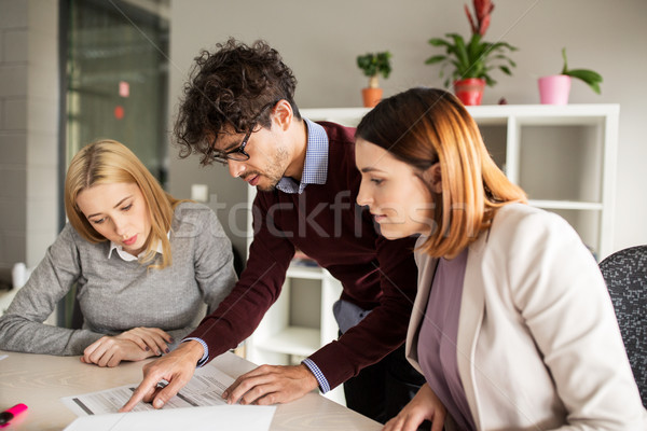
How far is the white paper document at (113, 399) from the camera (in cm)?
89.9
